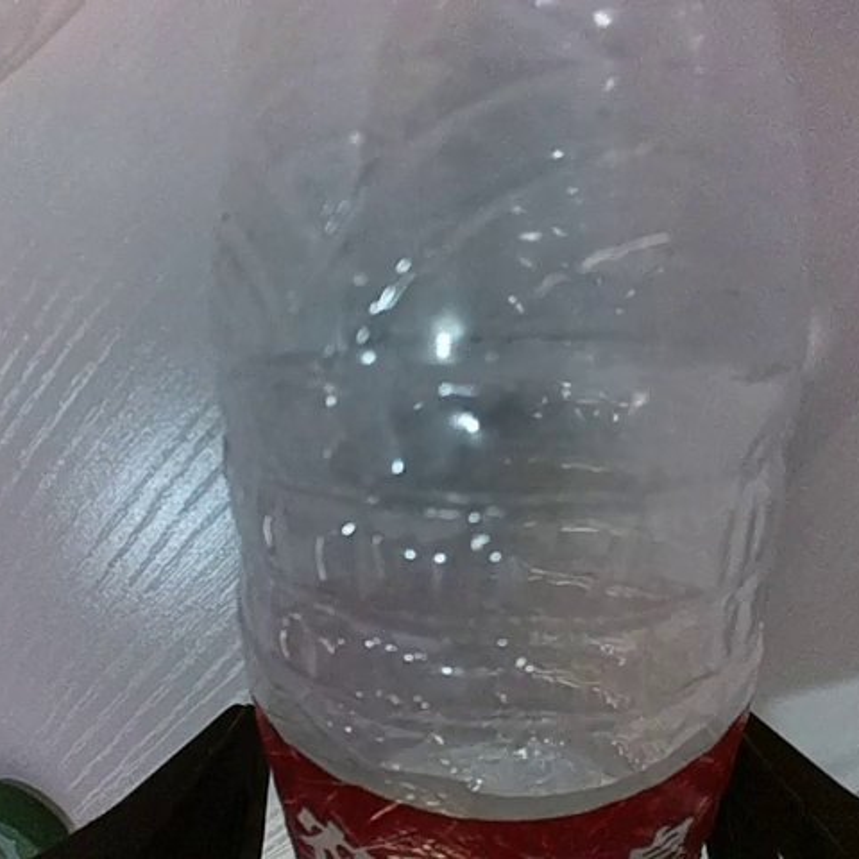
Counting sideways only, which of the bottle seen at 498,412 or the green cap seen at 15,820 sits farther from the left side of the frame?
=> the bottle
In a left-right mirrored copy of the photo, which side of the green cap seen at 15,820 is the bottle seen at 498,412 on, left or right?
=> left
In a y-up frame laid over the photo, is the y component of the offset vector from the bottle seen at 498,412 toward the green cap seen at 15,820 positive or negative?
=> negative
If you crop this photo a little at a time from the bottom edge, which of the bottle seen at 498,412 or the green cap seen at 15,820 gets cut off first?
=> the green cap
